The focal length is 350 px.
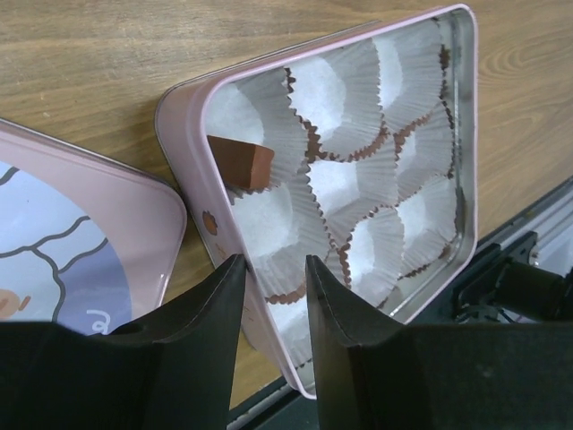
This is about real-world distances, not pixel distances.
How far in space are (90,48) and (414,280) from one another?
0.827 ft

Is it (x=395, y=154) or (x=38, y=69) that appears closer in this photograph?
(x=38, y=69)

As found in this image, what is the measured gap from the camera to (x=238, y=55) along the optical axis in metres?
0.183

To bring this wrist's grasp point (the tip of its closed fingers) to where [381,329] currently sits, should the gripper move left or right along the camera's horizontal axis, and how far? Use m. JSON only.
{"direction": "right", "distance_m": 0.026}

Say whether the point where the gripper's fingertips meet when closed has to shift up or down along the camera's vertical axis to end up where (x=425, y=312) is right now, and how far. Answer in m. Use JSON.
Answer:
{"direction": "down", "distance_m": 0.081}

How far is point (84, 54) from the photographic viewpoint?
14.5 cm

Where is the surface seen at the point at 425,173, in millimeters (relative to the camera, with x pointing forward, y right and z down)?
(250, 98, -33)

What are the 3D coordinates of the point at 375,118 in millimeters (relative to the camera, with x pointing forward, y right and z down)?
(211, 52, -61)

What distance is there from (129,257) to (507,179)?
0.417 metres

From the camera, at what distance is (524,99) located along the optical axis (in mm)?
385

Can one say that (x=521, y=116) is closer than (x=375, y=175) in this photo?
No

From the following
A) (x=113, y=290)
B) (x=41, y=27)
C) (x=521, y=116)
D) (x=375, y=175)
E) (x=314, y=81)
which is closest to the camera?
(x=41, y=27)

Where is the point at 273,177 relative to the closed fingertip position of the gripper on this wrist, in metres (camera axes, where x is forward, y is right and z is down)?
(0.035, -0.002, -0.041)

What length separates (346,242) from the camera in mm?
210

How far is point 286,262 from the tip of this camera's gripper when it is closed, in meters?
0.062

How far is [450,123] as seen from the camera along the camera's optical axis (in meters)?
0.241

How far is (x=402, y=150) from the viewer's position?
235mm

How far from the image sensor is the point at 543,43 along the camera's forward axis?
377mm

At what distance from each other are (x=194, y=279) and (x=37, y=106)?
4.39 inches

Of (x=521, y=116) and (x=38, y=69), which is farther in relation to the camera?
(x=521, y=116)

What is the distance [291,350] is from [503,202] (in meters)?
0.339

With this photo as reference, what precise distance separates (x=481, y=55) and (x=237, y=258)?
12.20 inches

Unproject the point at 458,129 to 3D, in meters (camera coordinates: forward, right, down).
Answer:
(0.240, 0.117, -0.062)

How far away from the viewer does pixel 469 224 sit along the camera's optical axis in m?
0.268

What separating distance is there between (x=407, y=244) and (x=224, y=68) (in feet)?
0.616

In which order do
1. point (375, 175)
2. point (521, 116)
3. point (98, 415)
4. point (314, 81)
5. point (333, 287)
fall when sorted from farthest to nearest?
point (521, 116) > point (375, 175) > point (314, 81) > point (333, 287) > point (98, 415)

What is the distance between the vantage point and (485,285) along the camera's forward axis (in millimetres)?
423
